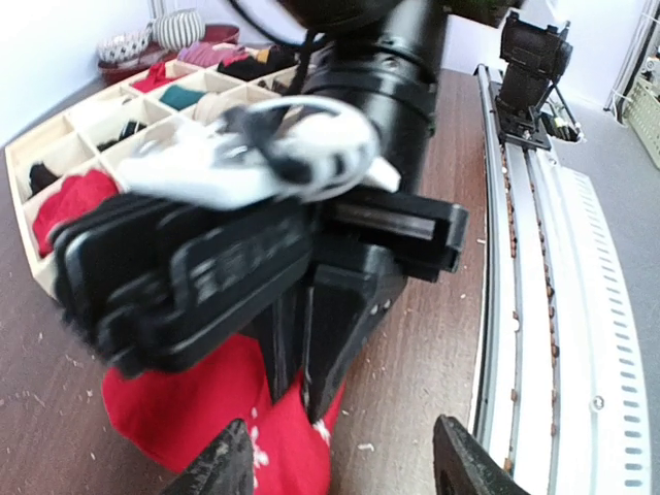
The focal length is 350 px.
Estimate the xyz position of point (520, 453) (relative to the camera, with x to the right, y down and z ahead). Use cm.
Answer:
(10.1, 10.9, 15.5)

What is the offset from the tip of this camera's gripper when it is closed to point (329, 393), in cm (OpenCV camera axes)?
(-0.5, 0.2, 3.8)

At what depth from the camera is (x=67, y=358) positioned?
0.574 ft

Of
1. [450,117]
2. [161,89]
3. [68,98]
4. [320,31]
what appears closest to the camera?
[320,31]

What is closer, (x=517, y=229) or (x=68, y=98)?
(x=517, y=229)

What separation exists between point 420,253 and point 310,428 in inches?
3.35

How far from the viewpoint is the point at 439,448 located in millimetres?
85

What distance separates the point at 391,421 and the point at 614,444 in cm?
14.9

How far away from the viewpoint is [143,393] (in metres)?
0.153

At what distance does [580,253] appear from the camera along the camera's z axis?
0.251 metres

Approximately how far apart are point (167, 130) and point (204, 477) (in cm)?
28.0

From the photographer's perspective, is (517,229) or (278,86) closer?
(517,229)

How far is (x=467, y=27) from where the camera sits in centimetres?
52.0

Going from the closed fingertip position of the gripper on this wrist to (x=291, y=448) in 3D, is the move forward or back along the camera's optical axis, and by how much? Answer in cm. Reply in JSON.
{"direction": "forward", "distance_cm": 3.1}

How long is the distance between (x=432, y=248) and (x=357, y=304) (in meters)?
0.030

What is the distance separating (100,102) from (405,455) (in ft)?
1.506

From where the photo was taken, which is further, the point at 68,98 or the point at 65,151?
the point at 68,98

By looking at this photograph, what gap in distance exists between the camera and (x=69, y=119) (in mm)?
296

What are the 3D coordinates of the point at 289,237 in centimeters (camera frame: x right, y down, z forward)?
(-1.0, -0.4, 6.9)

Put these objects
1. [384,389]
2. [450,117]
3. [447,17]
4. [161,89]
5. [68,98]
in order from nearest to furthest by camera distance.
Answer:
[447,17] < [384,389] < [161,89] < [450,117] < [68,98]

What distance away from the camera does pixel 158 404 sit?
15.3cm

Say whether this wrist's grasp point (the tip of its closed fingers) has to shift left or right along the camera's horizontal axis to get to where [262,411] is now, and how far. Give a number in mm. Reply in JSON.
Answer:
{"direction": "left", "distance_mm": 36}

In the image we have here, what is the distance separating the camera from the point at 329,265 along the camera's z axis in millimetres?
111

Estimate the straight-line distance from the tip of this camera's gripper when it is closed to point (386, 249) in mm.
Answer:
59

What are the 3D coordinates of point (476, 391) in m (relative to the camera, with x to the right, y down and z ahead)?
(0.080, 0.078, 0.181)

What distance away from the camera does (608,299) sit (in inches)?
8.61

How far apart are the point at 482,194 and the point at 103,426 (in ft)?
1.116
